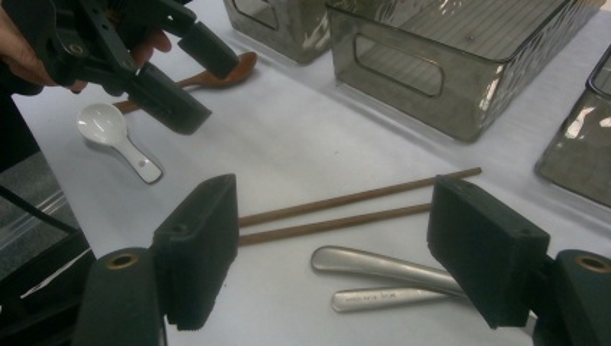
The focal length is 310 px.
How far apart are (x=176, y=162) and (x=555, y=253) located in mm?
295

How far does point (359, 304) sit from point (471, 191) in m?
0.13

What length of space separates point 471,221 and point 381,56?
261mm

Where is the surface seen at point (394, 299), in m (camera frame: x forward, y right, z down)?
(0.186, 0.053, 0.075)

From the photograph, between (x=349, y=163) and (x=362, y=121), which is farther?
(x=362, y=121)

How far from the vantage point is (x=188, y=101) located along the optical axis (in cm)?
17.3

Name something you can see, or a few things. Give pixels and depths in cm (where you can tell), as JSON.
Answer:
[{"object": "wooden spoon", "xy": [219, 82]}, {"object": "white spoon", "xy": [118, 137], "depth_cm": 30.9}]

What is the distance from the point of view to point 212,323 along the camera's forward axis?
0.20 meters

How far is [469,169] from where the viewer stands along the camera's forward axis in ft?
0.77

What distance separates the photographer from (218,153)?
0.29 m

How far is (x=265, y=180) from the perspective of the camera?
0.26m

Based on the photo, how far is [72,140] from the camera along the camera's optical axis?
332 millimetres

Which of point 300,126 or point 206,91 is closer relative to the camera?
point 300,126

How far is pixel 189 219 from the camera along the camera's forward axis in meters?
0.07

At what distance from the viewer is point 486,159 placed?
237 mm

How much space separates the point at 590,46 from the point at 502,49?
0.07 metres

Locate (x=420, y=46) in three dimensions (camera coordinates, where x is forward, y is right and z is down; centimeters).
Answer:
(21.6, 7.9, -8.7)

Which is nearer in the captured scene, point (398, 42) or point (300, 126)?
point (398, 42)
